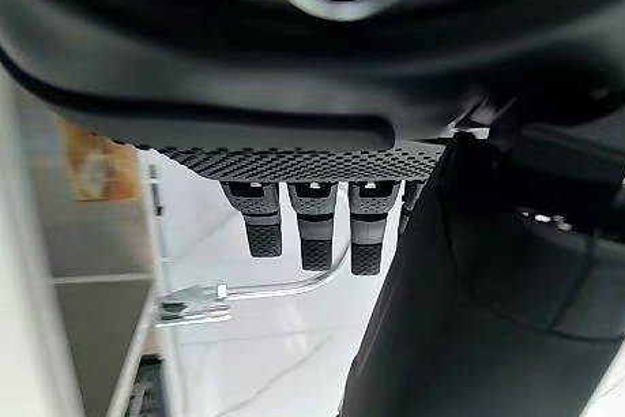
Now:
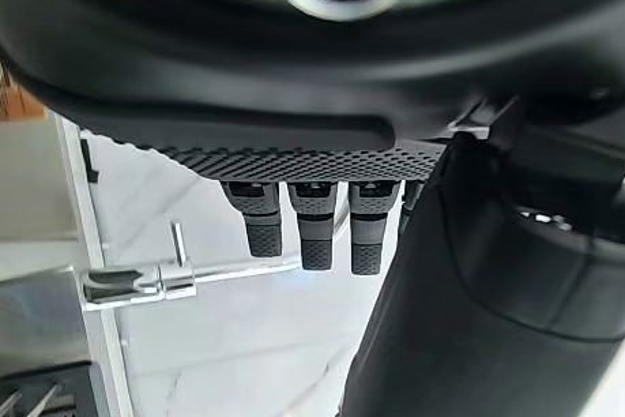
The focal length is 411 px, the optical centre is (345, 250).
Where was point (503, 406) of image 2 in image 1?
on the gripper
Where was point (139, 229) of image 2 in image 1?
[188, 249]
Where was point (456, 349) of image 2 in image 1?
on the gripper
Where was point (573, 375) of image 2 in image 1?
on the gripper
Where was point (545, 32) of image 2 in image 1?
on the gripper
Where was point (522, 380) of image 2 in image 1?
on the gripper
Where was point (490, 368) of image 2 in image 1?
on the gripper
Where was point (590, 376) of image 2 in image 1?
on the gripper
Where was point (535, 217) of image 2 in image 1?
on the gripper
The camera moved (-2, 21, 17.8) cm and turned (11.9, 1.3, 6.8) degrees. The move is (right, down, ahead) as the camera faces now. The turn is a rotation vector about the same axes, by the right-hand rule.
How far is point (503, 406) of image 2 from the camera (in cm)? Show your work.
In image 1: it moves with the camera, so can't triangulate
Depth ≈ 6.5 cm
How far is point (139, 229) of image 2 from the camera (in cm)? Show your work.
In image 1: (188, 249)
Lens distortion: small
With the camera's turn undone = (188, 249) rotated by (-11.9, -1.3, -6.8) degrees = (179, 356)
Disparity in y = 356 − 229 = 127 px
Pixels from centre = 356 − 250 = 106 px
Depth = (focal length × move down − pixels from centre × move ahead) ÷ disparity = (411 × 21 − 106 × 17.8) ÷ 127 = (8631 − 1886.8) ÷ 127 = 6744.2 ÷ 127 = 53.1 cm
